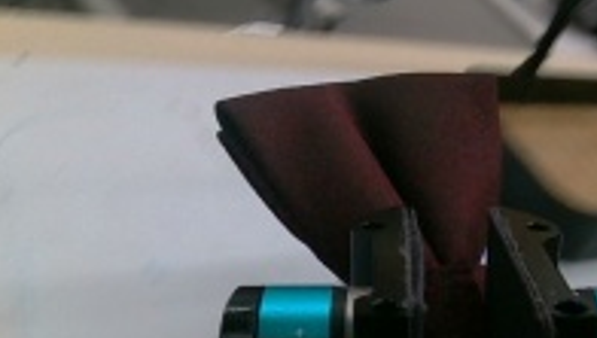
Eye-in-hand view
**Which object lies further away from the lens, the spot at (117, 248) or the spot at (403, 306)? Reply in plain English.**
The spot at (117, 248).

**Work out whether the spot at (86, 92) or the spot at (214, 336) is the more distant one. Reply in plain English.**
the spot at (86, 92)

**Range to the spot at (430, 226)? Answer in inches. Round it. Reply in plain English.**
About 5 inches from the camera.

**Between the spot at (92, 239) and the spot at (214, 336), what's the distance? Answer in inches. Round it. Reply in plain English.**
Around 2 inches, point to point.

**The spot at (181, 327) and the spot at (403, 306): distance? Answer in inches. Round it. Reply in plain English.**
Looks like 5 inches.

